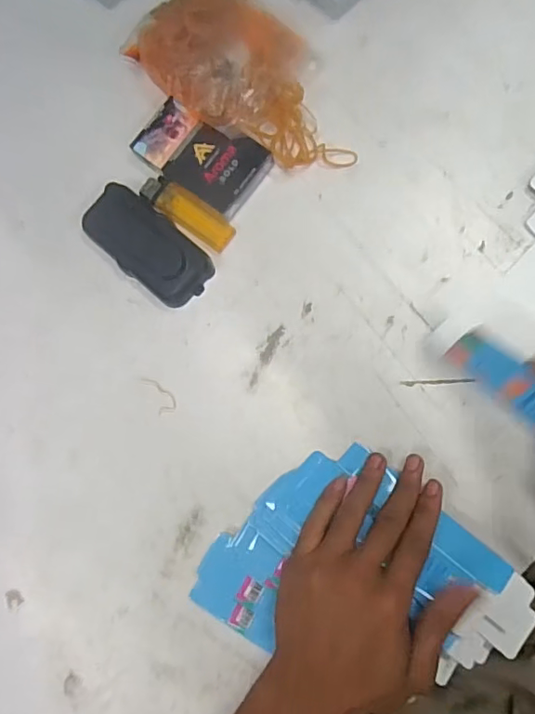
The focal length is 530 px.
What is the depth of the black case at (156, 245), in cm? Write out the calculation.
Edge pixels: (96, 200), (200, 295)
True size ≈ 10.8 cm
Size in the image = √((200 - 96)² + (295 - 200)²) = 141 px
Depth = focal length × true size / size in the image = 530 × 10.8 / 141 = 40.6 cm
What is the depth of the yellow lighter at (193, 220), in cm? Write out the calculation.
Edge pixels: (145, 182), (230, 242)
True size ≈ 8.2 cm
Size in the image = √((230 - 145)² + (242 - 182)²) = 104 px
Depth = focal length × true size / size in the image = 530 × 8.2 / 104 = 41.8 cm
